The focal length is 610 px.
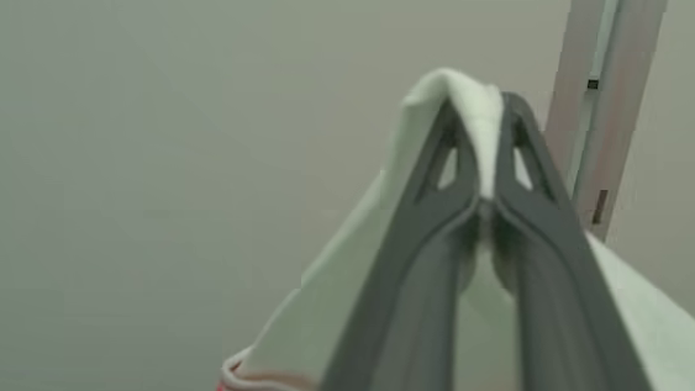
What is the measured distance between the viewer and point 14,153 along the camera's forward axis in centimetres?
49.0

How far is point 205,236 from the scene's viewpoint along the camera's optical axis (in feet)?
1.703

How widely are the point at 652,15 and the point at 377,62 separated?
226mm

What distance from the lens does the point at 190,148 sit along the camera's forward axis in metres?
0.487

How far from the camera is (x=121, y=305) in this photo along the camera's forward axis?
1.796 ft

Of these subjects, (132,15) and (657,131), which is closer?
(132,15)

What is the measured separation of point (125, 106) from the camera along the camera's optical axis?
472 mm

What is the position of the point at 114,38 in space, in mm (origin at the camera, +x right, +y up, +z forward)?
(-165, 113, 450)

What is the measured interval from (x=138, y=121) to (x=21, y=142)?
8.6 cm

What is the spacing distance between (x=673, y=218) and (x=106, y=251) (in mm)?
476

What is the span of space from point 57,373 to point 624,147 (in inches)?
20.16

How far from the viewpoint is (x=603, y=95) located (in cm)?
46.7

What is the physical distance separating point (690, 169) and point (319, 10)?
1.135ft

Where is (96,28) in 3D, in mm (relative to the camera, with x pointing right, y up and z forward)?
(-176, 119, 447)

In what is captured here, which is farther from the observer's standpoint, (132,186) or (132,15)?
(132,186)

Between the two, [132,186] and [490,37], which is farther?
[132,186]

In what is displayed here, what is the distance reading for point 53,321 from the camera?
55.4cm

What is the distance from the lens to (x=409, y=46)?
0.448 metres

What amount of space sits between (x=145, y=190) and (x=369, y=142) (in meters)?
0.175

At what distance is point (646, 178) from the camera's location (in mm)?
496

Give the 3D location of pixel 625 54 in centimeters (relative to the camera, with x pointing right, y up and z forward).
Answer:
(22.5, 11.2, 45.2)
